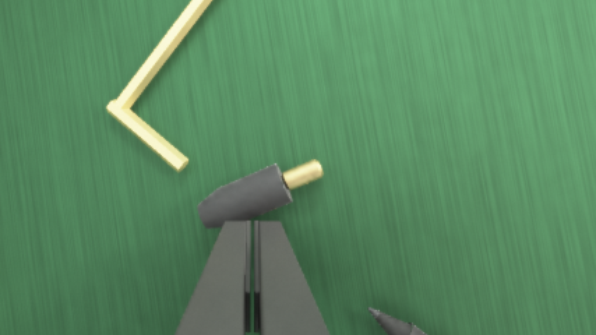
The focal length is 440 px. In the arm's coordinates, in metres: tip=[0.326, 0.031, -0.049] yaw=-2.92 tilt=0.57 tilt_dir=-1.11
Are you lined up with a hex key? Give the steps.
Hex key: pixel (179, 32)
Where the gripper would land: (256, 235)
Error right in the picture ≈ -0.022 m
Error up in the picture ≈ 0.060 m
Picture right, in the arm's axes = (cos(yaw), sin(yaw)) = (cos(-2.92), sin(-2.92)) = (-0.976, -0.220)
Picture up, in the arm's axes = (-sin(yaw), cos(yaw)) = (0.220, -0.976)
Move = error right * picture right + error up * picture up = -0.022 * (-0.976, -0.220) + 0.060 * (0.220, -0.976) = (0.035, -0.054) m
Target = tip + move = (0.326, 0.031) + (0.035, -0.054) = (0.361, -0.023) m
Length of the move = sqrt(0.035^2 + (-0.054)^2) = 0.064 m
Lined up (within 0.02 m)? 0.064 >= 0.02, so no
